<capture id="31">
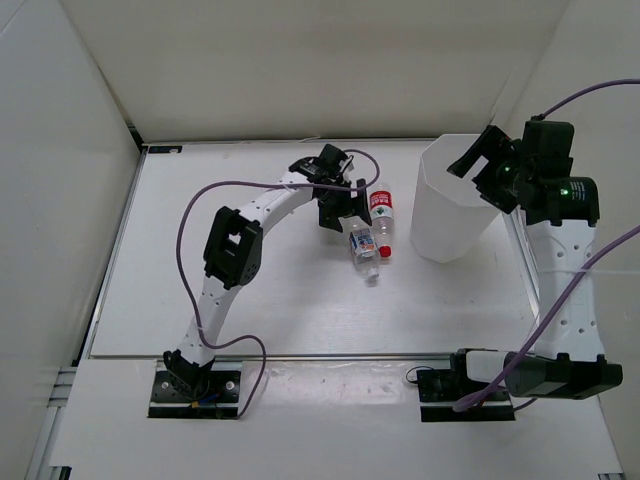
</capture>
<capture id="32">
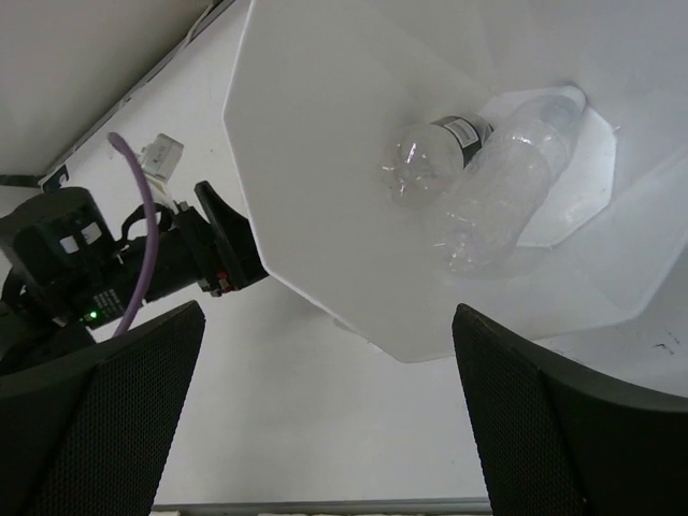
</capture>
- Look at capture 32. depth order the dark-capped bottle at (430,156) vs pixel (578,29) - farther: the dark-capped bottle at (430,156)
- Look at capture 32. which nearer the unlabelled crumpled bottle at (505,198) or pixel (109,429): pixel (109,429)
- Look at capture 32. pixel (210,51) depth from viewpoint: 61.7 centimeters
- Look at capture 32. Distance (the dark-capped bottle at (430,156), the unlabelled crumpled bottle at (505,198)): 6.8 centimeters
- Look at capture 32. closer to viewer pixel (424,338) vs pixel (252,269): pixel (424,338)
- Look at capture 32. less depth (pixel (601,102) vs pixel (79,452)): pixel (79,452)
